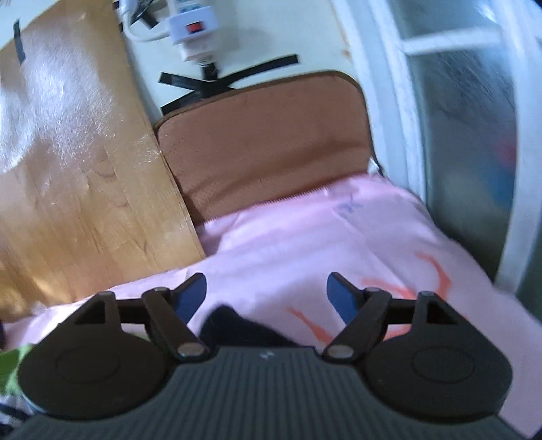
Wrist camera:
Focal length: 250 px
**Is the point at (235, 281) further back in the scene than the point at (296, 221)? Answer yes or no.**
no

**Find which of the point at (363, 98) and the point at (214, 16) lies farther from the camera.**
point at (363, 98)

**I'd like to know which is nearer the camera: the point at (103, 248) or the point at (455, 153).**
point at (455, 153)

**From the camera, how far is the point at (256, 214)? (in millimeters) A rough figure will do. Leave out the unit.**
360

